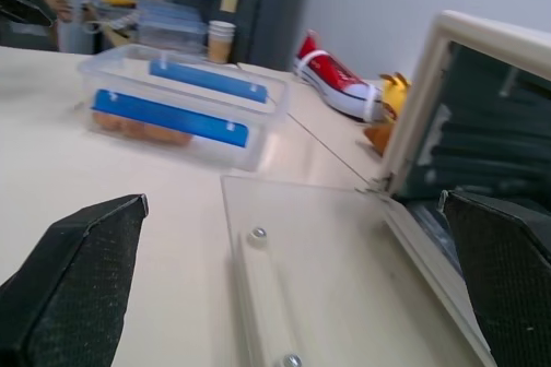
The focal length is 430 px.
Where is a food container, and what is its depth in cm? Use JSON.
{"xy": [176, 102], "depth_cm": 41.2}
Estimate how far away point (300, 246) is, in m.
0.343
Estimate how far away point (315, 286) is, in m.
0.304
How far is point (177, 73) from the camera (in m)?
0.518
